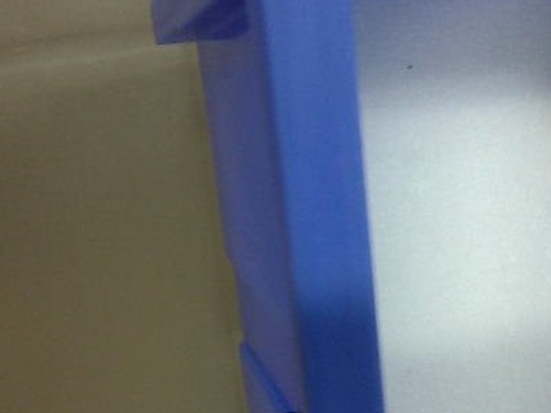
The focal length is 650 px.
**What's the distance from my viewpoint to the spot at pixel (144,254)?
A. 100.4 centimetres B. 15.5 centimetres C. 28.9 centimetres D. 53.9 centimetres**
C

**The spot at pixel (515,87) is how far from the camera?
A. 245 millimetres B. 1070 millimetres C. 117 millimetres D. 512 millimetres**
A

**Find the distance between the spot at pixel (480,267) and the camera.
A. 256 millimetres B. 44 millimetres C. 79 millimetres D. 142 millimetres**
A

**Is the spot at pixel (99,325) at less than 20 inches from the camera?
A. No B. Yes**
B

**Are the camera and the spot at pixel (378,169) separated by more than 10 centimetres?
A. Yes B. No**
A

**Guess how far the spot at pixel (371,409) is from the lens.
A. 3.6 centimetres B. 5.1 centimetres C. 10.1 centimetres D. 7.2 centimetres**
C

